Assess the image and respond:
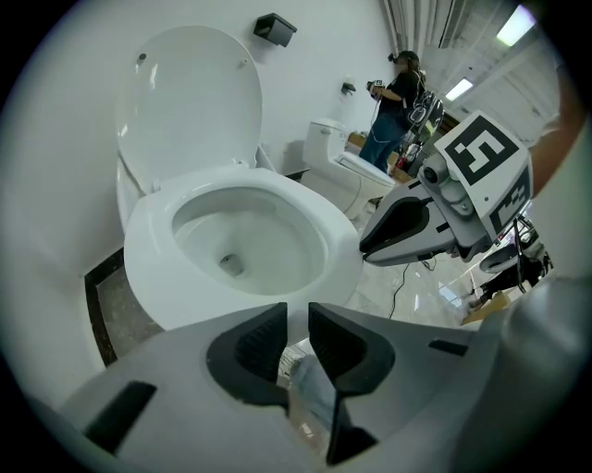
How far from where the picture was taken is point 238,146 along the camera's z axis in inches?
13.51

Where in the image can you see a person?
(393, 101)

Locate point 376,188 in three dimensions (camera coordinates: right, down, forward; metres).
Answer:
(0.556, -0.305, 0.835)

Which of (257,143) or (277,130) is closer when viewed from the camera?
(257,143)

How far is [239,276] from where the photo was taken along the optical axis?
412mm

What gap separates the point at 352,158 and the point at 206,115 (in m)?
0.913

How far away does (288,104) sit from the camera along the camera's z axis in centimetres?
73.4

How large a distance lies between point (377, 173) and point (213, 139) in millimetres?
963

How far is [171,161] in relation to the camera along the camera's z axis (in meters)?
0.241

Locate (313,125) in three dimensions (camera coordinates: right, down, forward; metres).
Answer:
(0.136, -0.754, 0.813)

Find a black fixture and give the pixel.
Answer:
[275, 28]

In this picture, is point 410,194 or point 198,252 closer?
point 410,194

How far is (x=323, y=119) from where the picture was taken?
32.60 inches

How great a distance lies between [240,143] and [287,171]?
943mm

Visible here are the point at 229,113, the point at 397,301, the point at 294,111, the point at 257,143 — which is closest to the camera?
the point at 229,113

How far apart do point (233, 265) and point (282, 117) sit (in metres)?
0.970

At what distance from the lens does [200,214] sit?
1.049ft

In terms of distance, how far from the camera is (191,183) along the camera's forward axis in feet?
0.872

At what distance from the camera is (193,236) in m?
0.314

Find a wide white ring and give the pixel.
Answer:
[149, 248]
